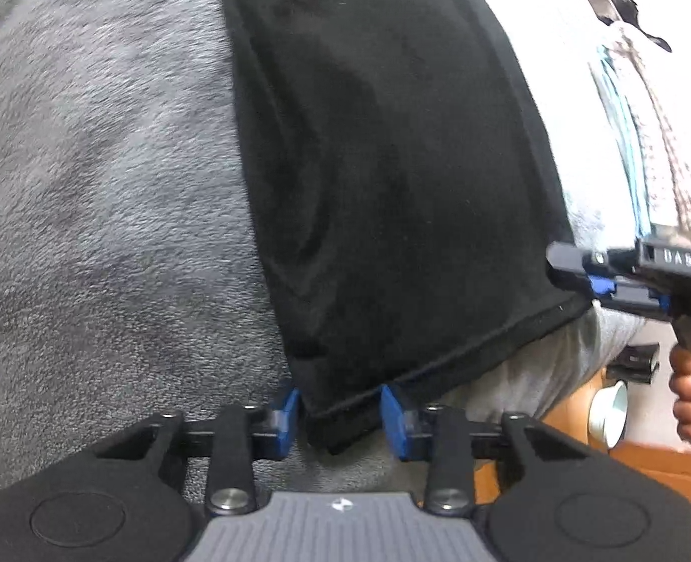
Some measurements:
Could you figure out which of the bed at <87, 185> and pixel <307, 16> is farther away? Pixel <307, 16>.
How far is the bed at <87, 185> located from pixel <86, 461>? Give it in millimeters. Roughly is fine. Approx. 100 mm.
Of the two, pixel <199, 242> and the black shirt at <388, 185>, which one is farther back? The black shirt at <388, 185>.
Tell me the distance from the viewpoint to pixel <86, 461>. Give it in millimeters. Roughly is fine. Approx. 61 mm.
